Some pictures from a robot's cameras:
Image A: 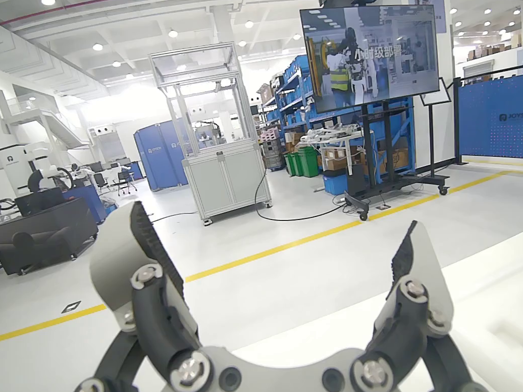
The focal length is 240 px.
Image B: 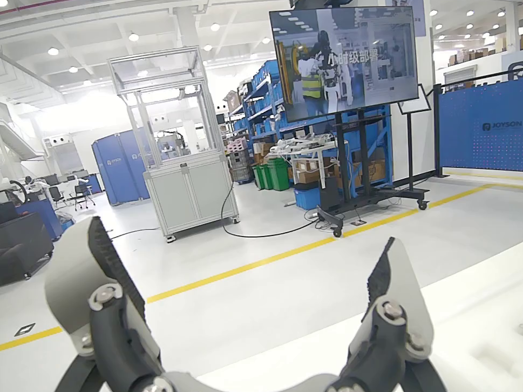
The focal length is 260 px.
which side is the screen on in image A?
right

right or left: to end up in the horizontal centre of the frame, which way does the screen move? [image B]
left

